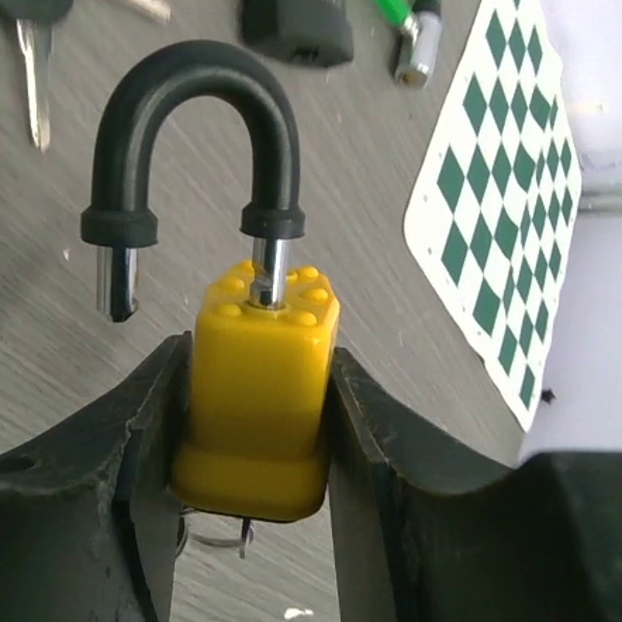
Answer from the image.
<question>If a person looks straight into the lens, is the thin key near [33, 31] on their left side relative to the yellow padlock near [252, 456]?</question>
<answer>no</answer>
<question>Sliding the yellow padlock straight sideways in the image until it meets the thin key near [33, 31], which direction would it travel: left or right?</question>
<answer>left</answer>
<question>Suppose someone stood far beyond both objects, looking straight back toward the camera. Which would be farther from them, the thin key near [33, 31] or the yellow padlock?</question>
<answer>the yellow padlock</answer>
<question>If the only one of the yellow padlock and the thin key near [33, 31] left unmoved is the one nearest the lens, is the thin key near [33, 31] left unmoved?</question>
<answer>no</answer>
